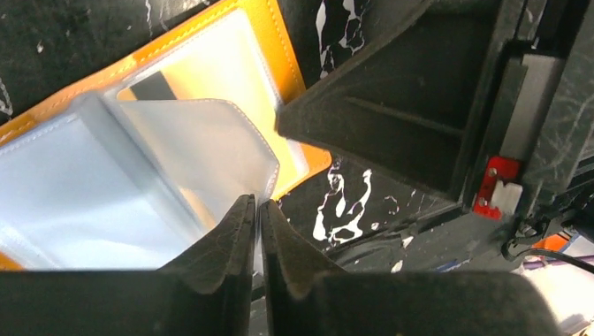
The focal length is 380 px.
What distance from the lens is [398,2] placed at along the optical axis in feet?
0.586

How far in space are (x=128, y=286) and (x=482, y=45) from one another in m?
0.123

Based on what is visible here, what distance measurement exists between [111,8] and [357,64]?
8.9cm

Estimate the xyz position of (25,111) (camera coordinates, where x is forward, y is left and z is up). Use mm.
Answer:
(129, 99, 20)

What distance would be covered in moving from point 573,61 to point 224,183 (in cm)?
12.8

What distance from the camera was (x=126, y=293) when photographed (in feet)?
0.106

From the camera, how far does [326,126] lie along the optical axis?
161 millimetres

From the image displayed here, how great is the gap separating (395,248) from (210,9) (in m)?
0.239

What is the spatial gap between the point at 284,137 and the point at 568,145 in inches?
4.07

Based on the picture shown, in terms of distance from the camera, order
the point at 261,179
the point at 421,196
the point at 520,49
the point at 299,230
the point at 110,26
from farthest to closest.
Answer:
the point at 421,196
the point at 299,230
the point at 261,179
the point at 110,26
the point at 520,49

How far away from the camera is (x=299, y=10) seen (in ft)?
0.518

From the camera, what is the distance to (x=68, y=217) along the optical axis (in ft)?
0.510

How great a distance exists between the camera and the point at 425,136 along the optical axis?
5.47 inches

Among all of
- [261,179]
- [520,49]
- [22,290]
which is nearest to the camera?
[22,290]

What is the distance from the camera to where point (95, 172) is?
14.9 cm

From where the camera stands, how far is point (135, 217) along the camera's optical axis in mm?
167

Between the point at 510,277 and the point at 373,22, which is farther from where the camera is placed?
the point at 373,22

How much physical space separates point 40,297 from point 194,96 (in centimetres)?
13.2

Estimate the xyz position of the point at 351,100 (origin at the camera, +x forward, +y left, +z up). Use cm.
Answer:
(15.1, -2.1, 2.6)

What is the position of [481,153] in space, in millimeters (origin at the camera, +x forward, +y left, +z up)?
(117, -54, 4)

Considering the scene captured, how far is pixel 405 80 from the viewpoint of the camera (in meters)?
0.137

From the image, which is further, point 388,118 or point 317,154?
point 317,154

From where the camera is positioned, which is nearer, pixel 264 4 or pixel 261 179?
pixel 264 4
